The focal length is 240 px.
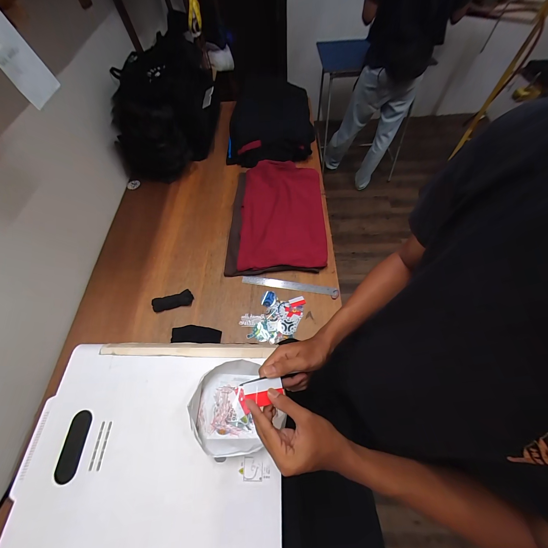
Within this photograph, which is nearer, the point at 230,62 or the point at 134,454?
the point at 134,454

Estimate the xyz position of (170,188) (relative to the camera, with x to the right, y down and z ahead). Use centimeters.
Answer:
(-48.8, -40.6, 113.0)

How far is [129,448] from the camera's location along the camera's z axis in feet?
1.605

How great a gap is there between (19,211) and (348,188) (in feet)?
7.033

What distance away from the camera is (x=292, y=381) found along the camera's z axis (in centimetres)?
39.1

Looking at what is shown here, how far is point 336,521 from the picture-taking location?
0.506 meters

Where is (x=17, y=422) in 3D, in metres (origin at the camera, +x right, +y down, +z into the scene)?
(-0.838, 0.486, 0.781)

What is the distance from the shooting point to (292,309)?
0.791m

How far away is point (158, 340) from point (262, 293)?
0.371 meters

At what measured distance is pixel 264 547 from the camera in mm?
417

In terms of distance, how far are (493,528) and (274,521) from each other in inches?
13.25

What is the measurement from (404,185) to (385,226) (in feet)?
1.604

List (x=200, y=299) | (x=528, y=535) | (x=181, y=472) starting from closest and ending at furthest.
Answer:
1. (x=528, y=535)
2. (x=181, y=472)
3. (x=200, y=299)

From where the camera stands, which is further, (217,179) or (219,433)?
(217,179)

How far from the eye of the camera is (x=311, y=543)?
1.597ft

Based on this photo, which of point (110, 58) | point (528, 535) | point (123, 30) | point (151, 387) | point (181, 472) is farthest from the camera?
point (123, 30)

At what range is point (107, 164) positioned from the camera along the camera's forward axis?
3.236 feet

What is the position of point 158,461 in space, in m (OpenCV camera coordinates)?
(-0.230, 0.374, 0.477)

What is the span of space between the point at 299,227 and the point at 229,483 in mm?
795

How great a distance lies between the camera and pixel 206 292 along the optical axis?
83.8cm

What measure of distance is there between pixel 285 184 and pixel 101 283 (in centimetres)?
82.5

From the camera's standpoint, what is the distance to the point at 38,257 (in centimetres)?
84.3
